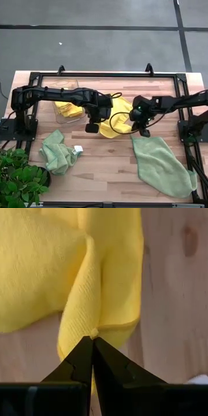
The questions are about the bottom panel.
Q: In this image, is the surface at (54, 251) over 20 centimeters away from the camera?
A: no
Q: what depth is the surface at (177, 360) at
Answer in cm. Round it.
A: 23 centimeters
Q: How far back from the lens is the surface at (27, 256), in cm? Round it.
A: 15 centimeters
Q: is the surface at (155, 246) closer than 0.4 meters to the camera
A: yes
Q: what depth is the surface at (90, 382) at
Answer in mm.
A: 60 millimeters
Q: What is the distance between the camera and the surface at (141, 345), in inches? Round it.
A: 8 inches
